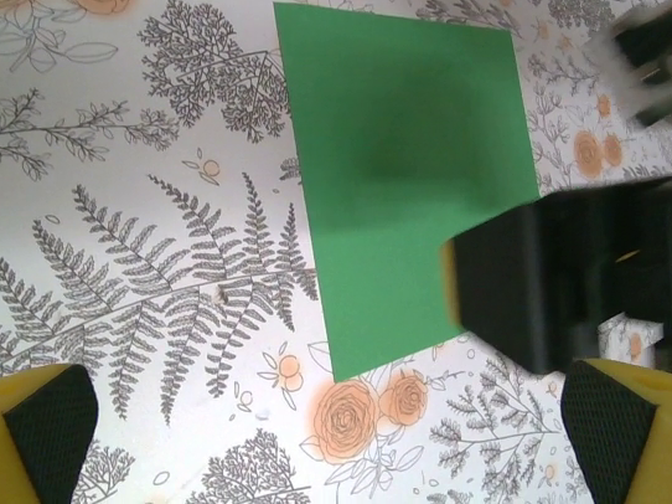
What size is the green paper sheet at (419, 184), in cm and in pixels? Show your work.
Actual span ≈ 19.4 cm
Endpoints: (392, 18), (444, 339)
Span in the image = sqrt((444 - 392)^2 + (339 - 18)^2) = 325 px
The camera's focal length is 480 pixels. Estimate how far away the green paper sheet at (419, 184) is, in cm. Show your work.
Depth = focal length * actual span / span in the image = 480 * 19.4 / 325 = 28.7 cm
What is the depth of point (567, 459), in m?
0.332
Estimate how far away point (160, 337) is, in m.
0.200
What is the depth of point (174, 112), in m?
0.214
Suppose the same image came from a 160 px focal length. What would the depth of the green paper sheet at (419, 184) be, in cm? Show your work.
Depth = focal length * actual span / span in the image = 160 * 19.4 / 325 = 9.6 cm
